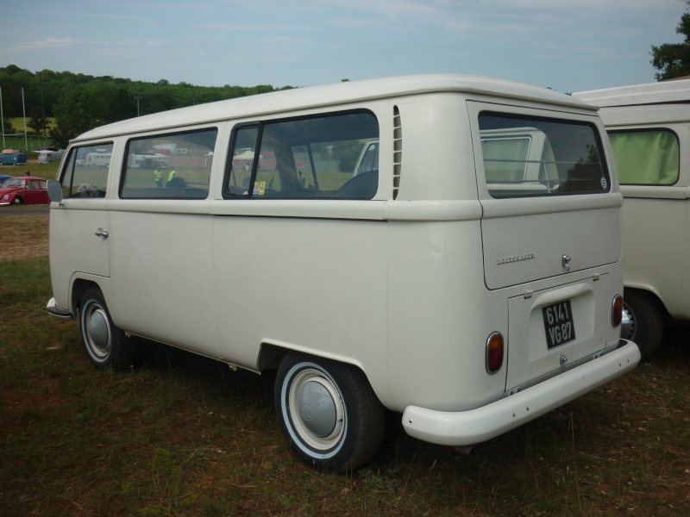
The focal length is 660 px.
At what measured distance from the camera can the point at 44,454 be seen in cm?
409

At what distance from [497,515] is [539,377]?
723 millimetres

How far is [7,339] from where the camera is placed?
6.77m

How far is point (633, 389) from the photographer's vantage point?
5098 mm

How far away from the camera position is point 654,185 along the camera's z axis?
18.1 feet

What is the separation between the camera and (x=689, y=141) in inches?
211

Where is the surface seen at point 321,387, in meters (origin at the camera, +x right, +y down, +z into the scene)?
(-0.13, 0.72, 3.67)

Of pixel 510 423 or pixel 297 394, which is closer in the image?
pixel 510 423

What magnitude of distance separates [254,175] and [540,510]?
243 cm

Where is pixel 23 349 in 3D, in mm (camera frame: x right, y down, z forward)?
(-3121, 884, 6367)

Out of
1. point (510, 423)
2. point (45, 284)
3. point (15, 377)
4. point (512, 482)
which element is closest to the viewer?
point (510, 423)

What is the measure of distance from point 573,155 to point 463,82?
1.21 meters

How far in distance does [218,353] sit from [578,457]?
7.61ft

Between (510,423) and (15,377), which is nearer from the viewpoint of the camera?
(510,423)

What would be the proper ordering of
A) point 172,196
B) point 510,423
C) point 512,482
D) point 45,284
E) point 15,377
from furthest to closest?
point 45,284, point 15,377, point 172,196, point 512,482, point 510,423

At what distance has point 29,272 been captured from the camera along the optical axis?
34.6ft

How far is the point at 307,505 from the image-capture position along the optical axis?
133 inches

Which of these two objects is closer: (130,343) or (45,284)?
(130,343)

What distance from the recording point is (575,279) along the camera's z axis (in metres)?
3.62

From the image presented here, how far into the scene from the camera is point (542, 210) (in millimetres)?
3395

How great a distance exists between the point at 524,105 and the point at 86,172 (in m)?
3.89

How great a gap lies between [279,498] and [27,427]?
2128 mm

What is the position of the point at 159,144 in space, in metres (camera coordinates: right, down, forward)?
(-1.39, -0.86, 4.92)
